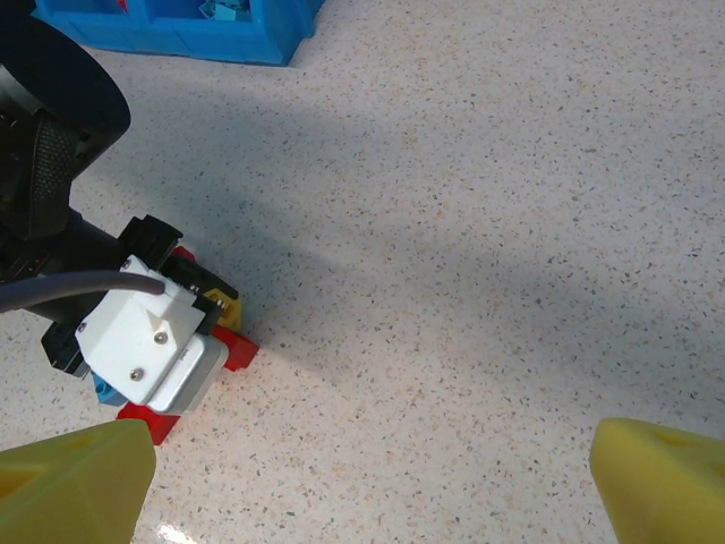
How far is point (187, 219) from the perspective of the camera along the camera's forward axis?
397 mm

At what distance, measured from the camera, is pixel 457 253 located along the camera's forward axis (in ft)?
1.059

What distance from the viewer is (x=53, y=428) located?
0.342 meters

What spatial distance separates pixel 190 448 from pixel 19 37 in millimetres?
255

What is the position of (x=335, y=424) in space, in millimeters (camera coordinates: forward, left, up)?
(294, 19, -98)

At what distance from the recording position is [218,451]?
304mm

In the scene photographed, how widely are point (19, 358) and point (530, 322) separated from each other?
41.7 centimetres

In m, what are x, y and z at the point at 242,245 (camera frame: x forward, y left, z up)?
(0.371, 0.101, 0.026)

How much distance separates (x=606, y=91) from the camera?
1.144ft

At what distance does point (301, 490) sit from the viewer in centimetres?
28.2

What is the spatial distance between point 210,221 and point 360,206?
136mm

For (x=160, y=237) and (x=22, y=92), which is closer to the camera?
(x=22, y=92)

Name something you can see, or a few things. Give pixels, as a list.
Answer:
- red brick (235, 351)

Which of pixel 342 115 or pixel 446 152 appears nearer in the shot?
pixel 446 152

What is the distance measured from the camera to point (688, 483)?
6.7 centimetres

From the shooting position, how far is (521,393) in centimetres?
27.5

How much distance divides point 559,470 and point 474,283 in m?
0.126

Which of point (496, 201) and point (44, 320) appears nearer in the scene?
point (496, 201)
